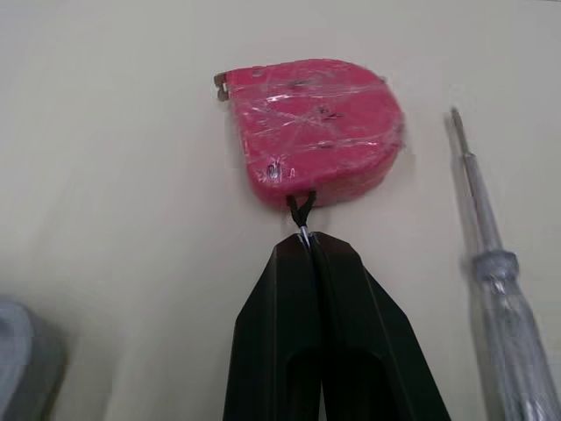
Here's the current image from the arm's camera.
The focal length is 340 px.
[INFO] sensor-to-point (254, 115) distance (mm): 112
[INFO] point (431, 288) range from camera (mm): 101
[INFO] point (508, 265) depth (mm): 97
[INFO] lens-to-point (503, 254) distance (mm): 98
